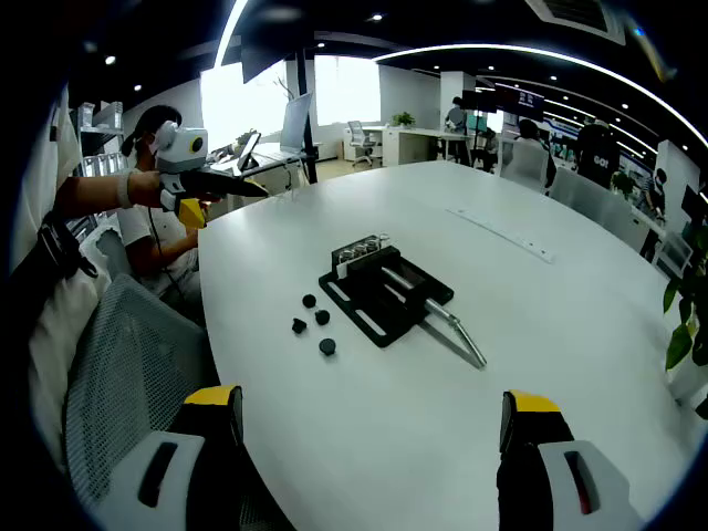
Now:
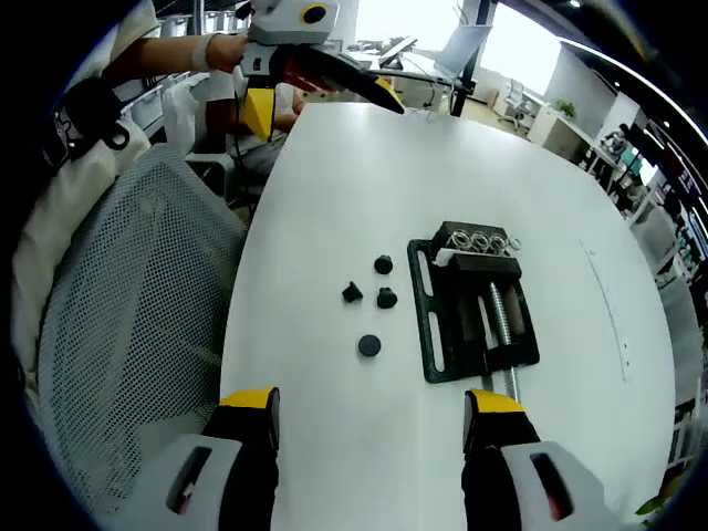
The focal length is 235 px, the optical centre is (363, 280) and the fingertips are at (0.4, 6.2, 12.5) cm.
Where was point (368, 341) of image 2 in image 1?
[325, 343]
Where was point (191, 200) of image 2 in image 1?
[158, 314]
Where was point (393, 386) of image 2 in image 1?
[357, 363]
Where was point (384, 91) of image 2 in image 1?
[254, 186]
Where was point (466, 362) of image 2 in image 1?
[398, 321]
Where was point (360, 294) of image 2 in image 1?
[303, 323]
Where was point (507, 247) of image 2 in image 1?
[380, 242]
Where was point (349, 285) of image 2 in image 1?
[294, 322]
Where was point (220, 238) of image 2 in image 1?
[189, 338]
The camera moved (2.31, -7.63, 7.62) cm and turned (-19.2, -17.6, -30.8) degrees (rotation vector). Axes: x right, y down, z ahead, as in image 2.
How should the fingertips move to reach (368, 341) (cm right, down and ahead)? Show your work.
Same point in image 1: (325, 343)
Lens distortion: small
With the camera's turn undone = (325, 343) rotated by (19.2, 17.6, 30.8) degrees = (390, 257)
Disparity in y = 257 - 341 = -84 px
Pixels from centre = 257 - 280 = -23 px
Depth = (focal length * move down - pixels from centre * move ahead) / disparity = (235 * (-7.63) - (-23) * 7.62) / (-84) = (-1793.05 - (-175.26)) / (-84) = -1617.79 / (-84) = 19.3 cm
Right of the camera: about 0.4 cm
Down from the camera: about 5.2 cm
From the fingertips = (right, down, depth) - fingertips = (0.4, 5.2, 19.3) - (0.4, 6.2, 12.5) = (0.0, -1.0, 6.8) cm
Between the fingers? no
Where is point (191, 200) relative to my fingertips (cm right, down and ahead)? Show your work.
Same point in image 1: (158, 314)
Lens distortion: too large to triangulate
Estimated depth: about 19.1 cm
Right of the camera: about -18.4 cm
Down from the camera: about -8.5 cm
From the fingertips = (right, down, depth) - fingertips = (-18.4, -8.5, 19.1) - (0.4, 6.2, 12.5) = (-18.8, -14.7, 6.6) cm
Between the fingers? no
